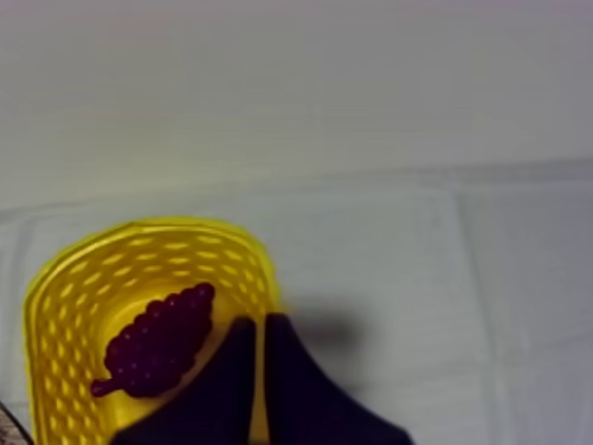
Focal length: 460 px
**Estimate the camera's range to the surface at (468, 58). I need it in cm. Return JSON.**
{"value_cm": 34.3}

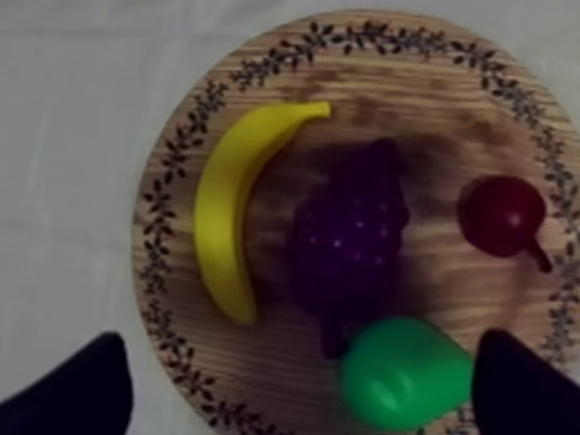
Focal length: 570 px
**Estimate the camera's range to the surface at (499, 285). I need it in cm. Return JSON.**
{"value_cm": 32.7}

